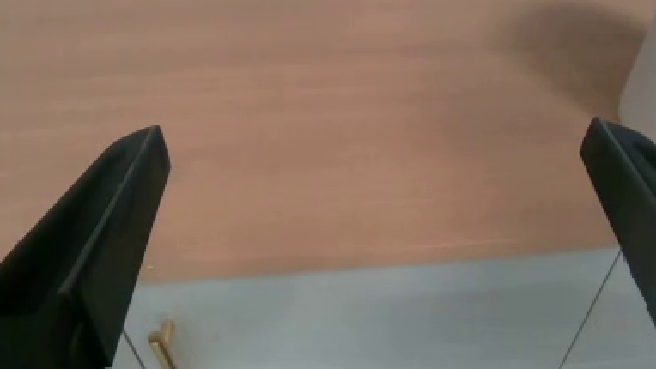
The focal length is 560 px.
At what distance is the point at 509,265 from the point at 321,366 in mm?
207

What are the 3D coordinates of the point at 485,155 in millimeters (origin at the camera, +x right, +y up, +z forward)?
(129, 24, 450)

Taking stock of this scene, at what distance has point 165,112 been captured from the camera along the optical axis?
0.504 meters

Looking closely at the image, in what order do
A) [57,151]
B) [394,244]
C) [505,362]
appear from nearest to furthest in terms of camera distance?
1. [394,244]
2. [57,151]
3. [505,362]

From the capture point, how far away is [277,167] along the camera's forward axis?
44.9cm

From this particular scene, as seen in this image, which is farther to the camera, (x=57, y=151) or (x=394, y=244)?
(x=57, y=151)

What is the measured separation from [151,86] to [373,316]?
298mm

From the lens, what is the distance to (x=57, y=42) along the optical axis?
59.8cm

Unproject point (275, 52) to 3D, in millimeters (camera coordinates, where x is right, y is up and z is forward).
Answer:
(-53, 137, 571)

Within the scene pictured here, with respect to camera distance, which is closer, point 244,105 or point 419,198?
point 419,198

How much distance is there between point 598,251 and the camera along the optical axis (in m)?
0.391

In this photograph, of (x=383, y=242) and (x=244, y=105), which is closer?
(x=383, y=242)

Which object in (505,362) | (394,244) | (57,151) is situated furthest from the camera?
(505,362)

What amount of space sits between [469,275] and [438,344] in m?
0.117

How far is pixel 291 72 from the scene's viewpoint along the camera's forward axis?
21.34 inches

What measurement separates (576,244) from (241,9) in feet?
1.453

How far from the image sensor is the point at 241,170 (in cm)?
44.7

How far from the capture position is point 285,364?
50.9 cm

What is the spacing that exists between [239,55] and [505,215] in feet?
1.030

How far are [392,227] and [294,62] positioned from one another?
0.753 ft

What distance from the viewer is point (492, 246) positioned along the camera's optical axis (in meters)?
0.387

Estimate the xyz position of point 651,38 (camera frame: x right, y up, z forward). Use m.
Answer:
(0.252, 0.113, 0.420)

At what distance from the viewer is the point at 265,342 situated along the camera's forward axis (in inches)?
18.41
